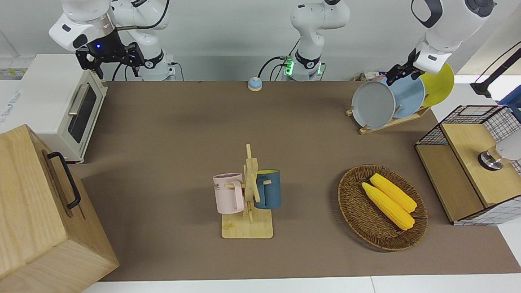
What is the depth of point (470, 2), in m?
0.628
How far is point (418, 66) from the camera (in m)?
0.761
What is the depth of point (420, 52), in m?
0.759
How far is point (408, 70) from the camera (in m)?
0.860
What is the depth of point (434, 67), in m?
0.745
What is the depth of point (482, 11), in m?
0.626
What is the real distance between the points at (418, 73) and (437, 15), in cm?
26.8
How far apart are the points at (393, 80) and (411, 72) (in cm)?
5.6
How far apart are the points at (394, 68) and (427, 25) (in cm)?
16.3
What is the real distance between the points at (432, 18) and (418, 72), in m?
0.259
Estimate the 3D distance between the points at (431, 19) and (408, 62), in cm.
15.8
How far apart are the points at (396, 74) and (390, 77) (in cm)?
3.2
